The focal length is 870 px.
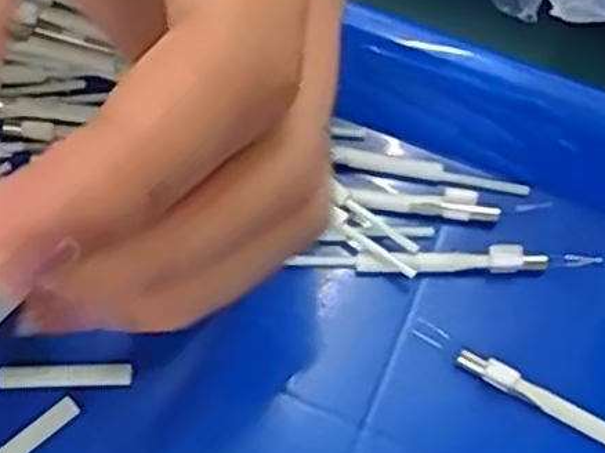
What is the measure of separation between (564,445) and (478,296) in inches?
1.69

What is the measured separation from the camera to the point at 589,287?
22.5 cm

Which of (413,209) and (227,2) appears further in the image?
(413,209)

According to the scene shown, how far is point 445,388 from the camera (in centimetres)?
21.6

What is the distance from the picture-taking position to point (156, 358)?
0.223m

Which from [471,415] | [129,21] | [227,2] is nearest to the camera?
[227,2]

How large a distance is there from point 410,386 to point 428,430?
1.2 cm

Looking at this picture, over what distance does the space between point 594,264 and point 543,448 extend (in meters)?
0.049

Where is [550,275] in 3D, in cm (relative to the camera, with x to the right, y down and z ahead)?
(6.3, 1.3, 22.5)

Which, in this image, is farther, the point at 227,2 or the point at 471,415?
the point at 471,415

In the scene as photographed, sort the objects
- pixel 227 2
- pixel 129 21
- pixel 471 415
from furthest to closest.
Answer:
1. pixel 471 415
2. pixel 129 21
3. pixel 227 2

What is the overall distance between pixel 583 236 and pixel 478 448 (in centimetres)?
6.0

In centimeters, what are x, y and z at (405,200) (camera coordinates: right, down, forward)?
(2.7, -0.6, 23.0)

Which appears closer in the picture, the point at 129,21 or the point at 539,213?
the point at 129,21

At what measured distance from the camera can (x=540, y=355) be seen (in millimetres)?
225

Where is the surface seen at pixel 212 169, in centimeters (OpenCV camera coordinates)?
(-1.3, -0.8, 12.2)

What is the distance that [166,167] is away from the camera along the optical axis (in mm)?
112

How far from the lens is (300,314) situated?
0.741 ft

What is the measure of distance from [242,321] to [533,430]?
0.078m

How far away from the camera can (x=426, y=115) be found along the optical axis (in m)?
0.227

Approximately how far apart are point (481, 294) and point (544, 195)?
0.030 metres

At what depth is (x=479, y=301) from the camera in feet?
0.746

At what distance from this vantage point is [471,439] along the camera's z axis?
21.3 cm
